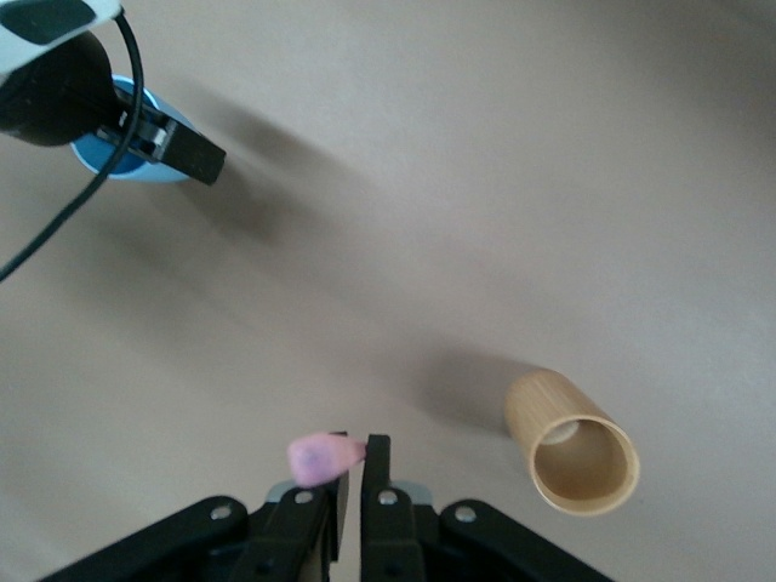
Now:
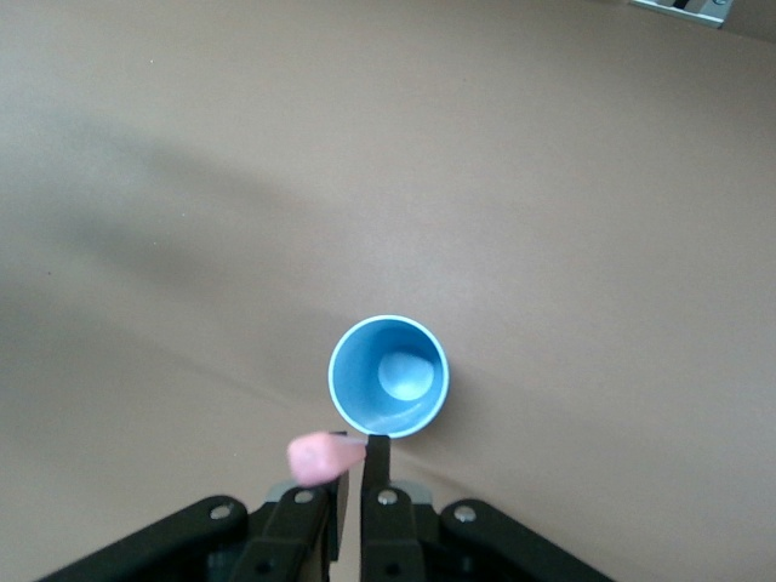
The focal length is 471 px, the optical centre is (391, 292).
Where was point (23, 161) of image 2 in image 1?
out of view
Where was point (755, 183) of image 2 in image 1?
[497, 30]
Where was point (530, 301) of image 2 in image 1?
[291, 105]
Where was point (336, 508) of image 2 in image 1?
on the gripper
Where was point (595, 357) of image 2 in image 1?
[334, 161]
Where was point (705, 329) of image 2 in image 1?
[424, 151]
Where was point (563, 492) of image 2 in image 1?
[289, 265]
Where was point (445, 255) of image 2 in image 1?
[225, 51]
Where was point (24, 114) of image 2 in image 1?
out of view
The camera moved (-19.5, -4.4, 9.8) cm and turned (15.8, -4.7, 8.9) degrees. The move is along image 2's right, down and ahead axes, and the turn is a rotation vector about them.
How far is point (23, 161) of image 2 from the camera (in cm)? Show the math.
Same point in image 1: out of view, so can't triangulate
Estimated depth ≈ 49.7 cm
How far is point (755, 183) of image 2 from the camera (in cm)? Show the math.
Same point in image 1: (497, 30)
Lens distortion: small
Corrected for the turn = (497, 30) rotated by (-15.8, 4.7, -8.9) degrees = (496, 163)
Parallax in x = 496 - 755 = -259 px
Pixels from centre = 496 - 391 = 105 px
Depth = (focal length * move right - pixels from centre * move ahead) / parallax = (471 * (-19.5) - 105 * 9.8) / (-259) = (-9184.5 - 1029) / (-259) = -10213.5 / (-259) = 39.4 cm
